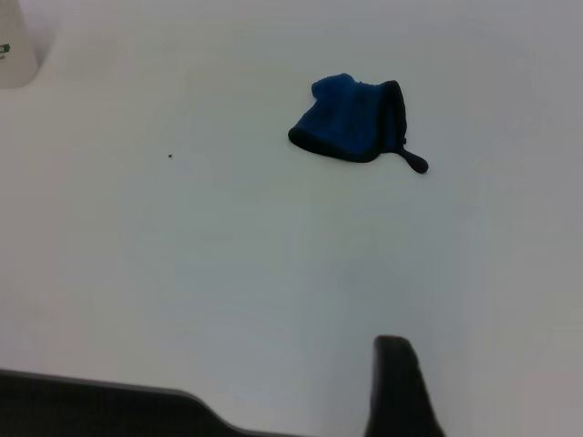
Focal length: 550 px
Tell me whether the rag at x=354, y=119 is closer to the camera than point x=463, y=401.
No.

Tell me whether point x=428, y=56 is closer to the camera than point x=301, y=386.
No.

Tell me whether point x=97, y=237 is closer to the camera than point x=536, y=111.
Yes.

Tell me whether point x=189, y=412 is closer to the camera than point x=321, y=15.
Yes.

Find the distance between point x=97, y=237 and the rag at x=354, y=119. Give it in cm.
30.1

